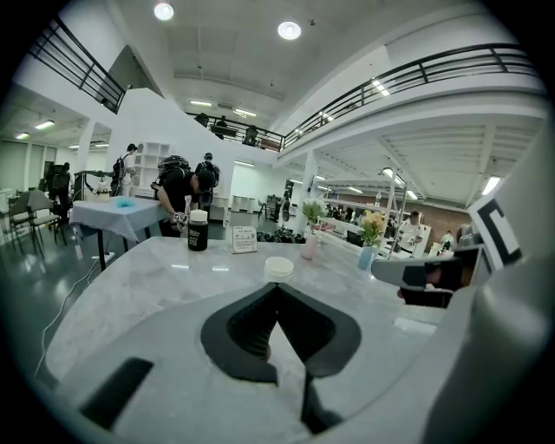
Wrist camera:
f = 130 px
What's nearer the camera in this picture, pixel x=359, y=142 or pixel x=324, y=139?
Pixel x=359, y=142.
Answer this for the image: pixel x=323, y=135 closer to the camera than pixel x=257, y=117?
Yes.
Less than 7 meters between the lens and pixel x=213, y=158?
Yes.
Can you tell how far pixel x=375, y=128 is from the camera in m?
1.53 meters.
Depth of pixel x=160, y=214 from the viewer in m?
1.07 meters.
